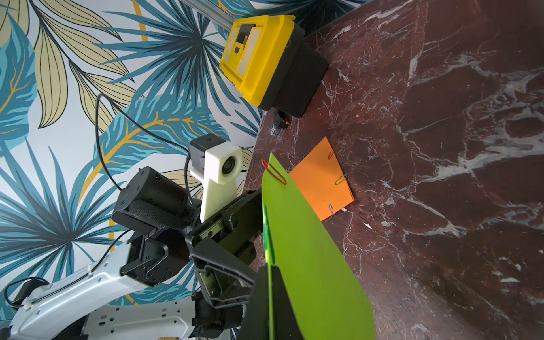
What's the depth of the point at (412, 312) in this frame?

About 24.0 centimetres.

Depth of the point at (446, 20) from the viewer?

About 27.7 centimetres.

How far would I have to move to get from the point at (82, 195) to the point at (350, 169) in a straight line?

About 73.5 centimetres.

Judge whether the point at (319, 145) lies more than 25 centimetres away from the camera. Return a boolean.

True

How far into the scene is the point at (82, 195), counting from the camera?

About 56.3 centimetres.

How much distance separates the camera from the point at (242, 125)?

About 77.0 centimetres.

